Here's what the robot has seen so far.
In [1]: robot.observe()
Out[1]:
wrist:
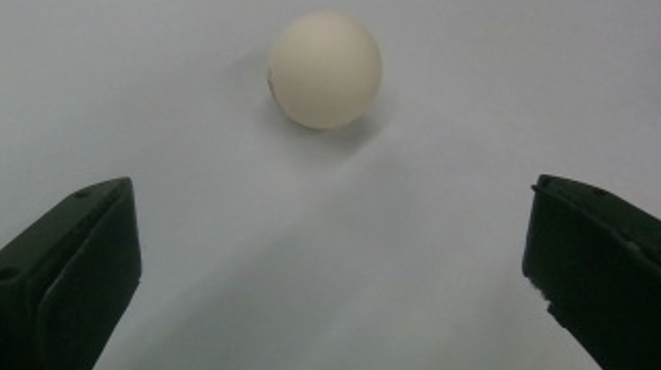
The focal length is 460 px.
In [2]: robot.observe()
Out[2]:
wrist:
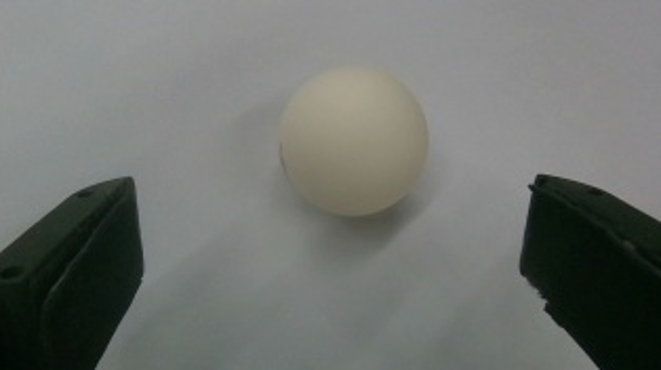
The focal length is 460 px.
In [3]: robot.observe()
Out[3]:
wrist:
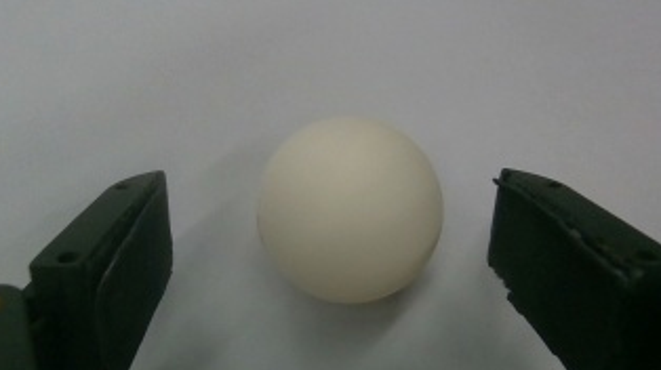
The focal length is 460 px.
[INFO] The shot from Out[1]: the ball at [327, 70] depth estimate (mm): 146
